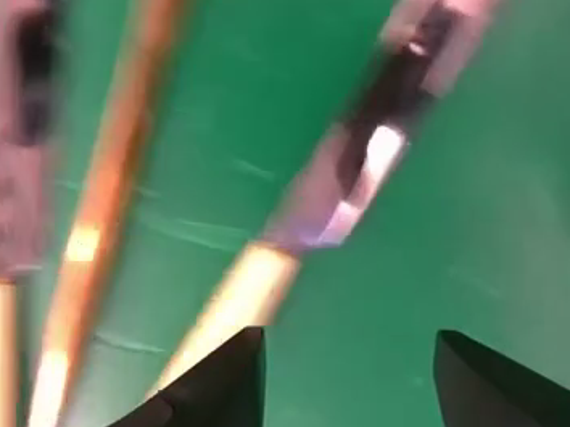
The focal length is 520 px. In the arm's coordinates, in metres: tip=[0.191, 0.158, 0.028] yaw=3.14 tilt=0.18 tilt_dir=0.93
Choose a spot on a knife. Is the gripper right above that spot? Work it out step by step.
Knife: at (21, 2)
Going straight down, the gripper lands at: (355, 269)
Error right in the picture ~ -0.076 m
Error up in the picture ~ 0.066 m
Picture right, in the arm's axes = (cos(yaw), sin(yaw)) = (cos(3.14), sin(3.14)) = (-1.000, 0.002)
Picture up, in the arm's axes = (-sin(yaw), cos(yaw)) = (-0.002, -1.000)
Move = error right * picture right + error up * picture up = -0.076 * (-1.000, 0.002) + 0.066 * (-0.002, -1.000) = (0.076, -0.066) m
Goal = tip + move = (0.191, 0.158) + (0.076, -0.066) = (0.267, 0.092) m
Distance to move = sqrt(0.076**2 + (-0.066)**2) = 0.101 m
Lined up (within 0.02 m)? 0.101 >= 0.02, so no
